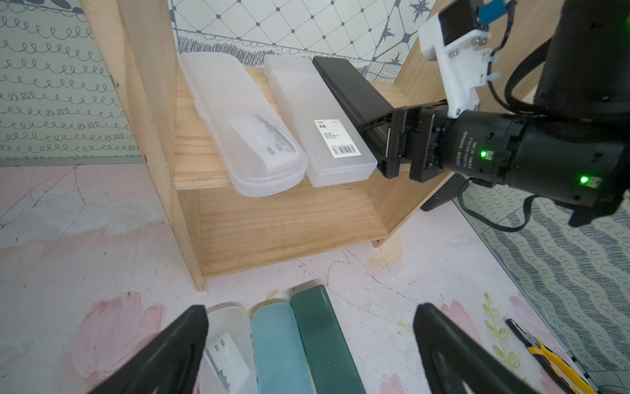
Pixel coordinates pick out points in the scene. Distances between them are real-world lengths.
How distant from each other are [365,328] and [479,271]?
0.373 m

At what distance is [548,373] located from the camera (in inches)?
18.02

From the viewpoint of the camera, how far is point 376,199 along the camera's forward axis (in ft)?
1.698

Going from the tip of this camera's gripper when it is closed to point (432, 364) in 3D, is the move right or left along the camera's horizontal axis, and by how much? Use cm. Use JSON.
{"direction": "right", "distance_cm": 4.7}

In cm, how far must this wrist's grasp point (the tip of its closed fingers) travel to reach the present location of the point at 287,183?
12.3

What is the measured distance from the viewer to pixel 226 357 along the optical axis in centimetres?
33.4

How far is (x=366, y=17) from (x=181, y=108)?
0.426 m

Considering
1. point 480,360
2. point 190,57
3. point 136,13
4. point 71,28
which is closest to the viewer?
point 480,360

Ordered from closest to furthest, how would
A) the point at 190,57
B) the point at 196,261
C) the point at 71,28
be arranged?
the point at 190,57 → the point at 196,261 → the point at 71,28

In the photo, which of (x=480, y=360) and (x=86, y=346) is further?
(x=86, y=346)

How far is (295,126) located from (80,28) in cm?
40.7

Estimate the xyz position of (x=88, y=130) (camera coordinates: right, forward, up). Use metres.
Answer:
(-0.469, 0.465, 0.121)

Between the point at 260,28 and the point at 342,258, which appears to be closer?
the point at 260,28

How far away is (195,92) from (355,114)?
0.598 ft

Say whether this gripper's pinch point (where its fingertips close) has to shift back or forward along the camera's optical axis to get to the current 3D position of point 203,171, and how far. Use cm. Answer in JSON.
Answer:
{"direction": "forward", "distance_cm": 10.1}

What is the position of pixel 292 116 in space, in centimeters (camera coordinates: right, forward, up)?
(-1.9, 24.0, 7.7)

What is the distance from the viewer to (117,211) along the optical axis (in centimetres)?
43.5

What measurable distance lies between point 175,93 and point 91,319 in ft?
1.140

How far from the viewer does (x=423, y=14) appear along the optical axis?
0.495 m

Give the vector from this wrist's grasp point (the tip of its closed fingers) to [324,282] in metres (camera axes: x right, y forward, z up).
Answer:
(0.029, 0.362, -0.125)

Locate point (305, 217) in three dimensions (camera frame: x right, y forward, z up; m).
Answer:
(-0.011, 0.460, -0.050)

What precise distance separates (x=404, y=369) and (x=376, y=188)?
328mm

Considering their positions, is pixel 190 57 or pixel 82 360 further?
pixel 82 360

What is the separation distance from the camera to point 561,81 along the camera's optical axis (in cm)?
13.4

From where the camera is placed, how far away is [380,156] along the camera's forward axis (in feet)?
0.779

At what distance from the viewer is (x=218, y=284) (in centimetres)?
40.5

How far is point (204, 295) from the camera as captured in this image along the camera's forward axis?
1.278ft
